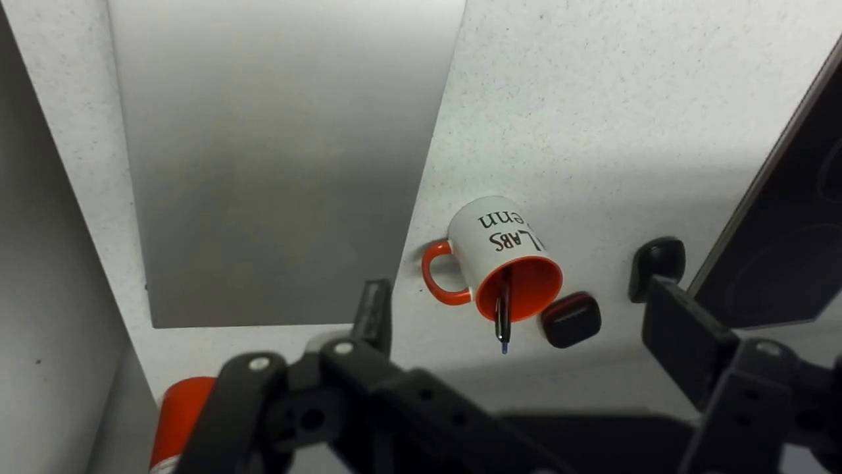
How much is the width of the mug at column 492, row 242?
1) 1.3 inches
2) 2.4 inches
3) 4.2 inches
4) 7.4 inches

3)

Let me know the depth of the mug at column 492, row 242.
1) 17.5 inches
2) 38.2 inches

1)

